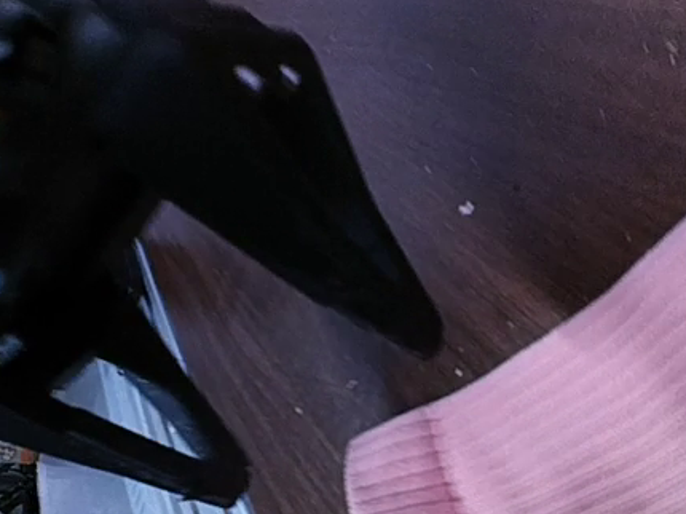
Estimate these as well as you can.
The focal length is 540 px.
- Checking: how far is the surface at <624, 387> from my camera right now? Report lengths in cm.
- 10.5 centimetres
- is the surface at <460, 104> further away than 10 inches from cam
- no
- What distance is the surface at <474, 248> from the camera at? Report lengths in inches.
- 6.0 inches
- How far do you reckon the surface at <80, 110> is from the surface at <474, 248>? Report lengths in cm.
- 11.2 centimetres
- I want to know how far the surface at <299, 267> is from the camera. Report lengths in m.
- 0.088 metres
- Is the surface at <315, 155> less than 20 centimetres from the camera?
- yes
